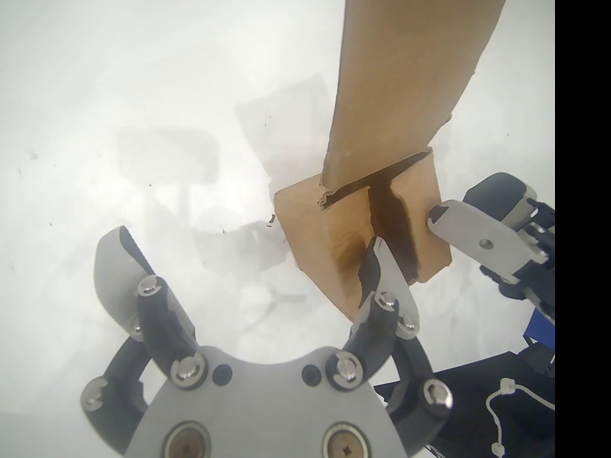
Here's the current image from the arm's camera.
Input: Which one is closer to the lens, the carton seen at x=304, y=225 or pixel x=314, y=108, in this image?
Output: the carton seen at x=304, y=225
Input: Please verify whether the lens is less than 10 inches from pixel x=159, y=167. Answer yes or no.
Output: yes
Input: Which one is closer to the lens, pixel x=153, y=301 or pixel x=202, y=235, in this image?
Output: pixel x=153, y=301
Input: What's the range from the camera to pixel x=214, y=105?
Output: 6.3 inches
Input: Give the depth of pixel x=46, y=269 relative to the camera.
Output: 5.8 inches
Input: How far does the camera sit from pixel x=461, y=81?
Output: 3.1 inches
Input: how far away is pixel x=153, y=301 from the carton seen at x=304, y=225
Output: 3.7 inches
